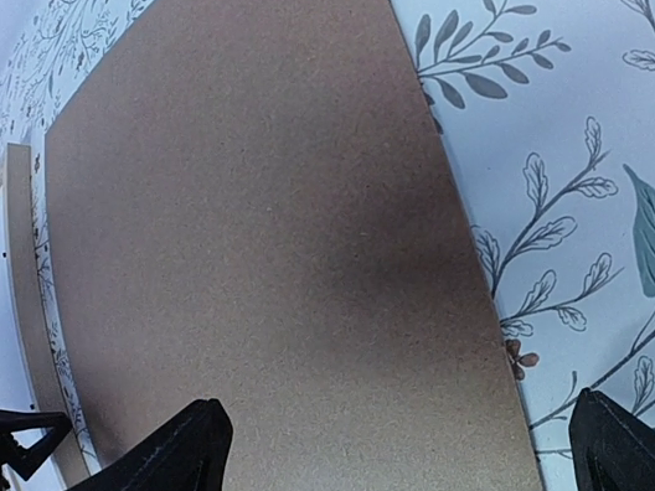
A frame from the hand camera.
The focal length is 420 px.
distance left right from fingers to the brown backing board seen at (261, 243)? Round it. 5 centimeters left
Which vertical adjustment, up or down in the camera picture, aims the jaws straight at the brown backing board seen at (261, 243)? up
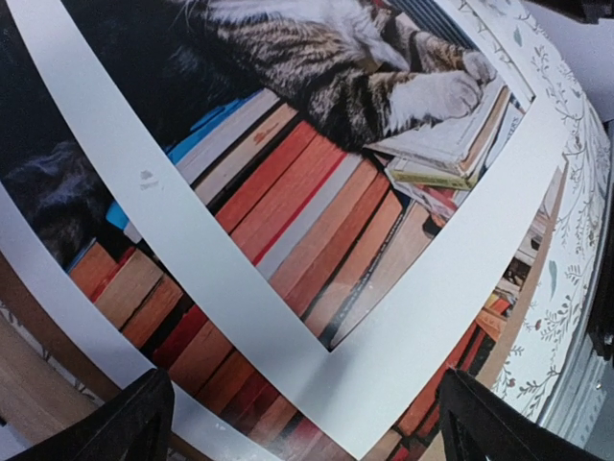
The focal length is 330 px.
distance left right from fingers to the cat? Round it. 5 centimeters left
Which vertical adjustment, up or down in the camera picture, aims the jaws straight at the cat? up
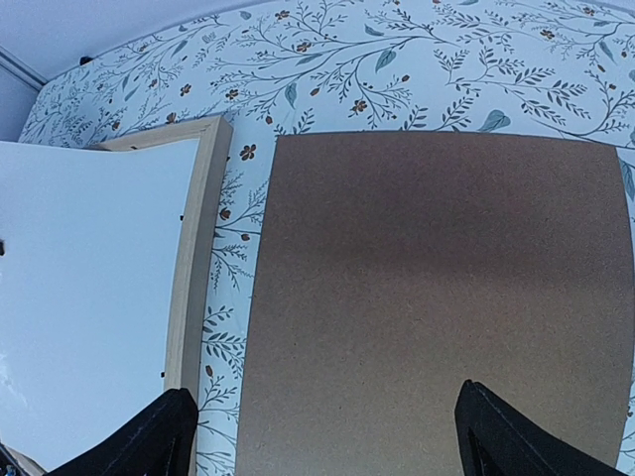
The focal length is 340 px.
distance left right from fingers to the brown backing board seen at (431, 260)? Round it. 8 centimeters right
